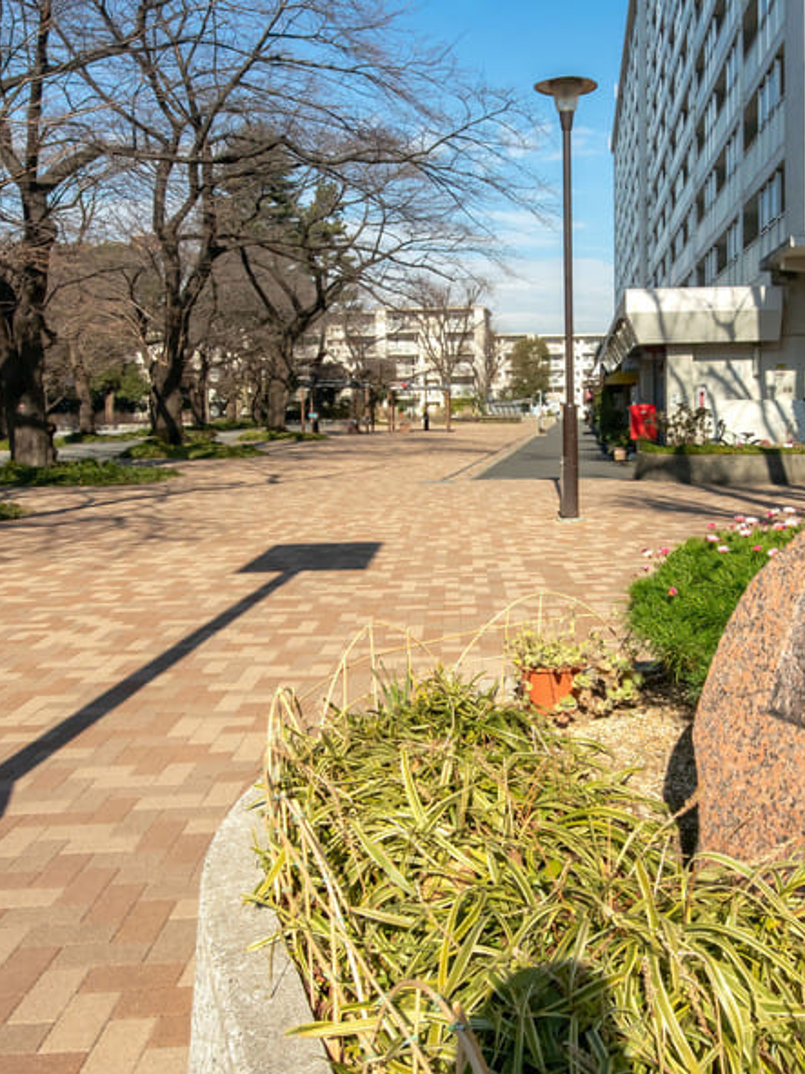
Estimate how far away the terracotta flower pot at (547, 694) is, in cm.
548.0
